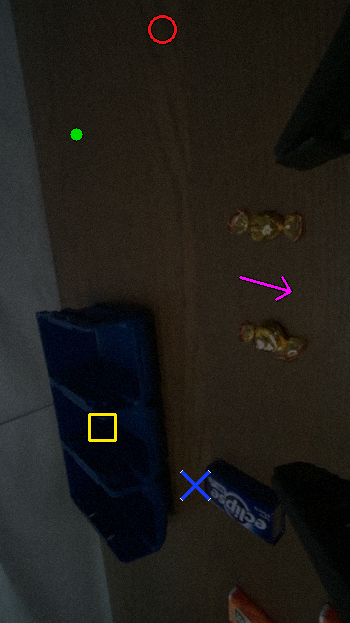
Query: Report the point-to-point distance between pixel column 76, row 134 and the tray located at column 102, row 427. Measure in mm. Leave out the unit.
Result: 410
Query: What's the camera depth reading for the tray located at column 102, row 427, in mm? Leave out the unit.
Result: 478
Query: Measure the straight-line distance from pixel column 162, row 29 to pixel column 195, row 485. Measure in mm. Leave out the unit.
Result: 460
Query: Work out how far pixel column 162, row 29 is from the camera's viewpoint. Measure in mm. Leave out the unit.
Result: 271
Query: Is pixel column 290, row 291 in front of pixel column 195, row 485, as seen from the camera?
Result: yes
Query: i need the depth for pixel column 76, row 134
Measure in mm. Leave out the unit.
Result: 410
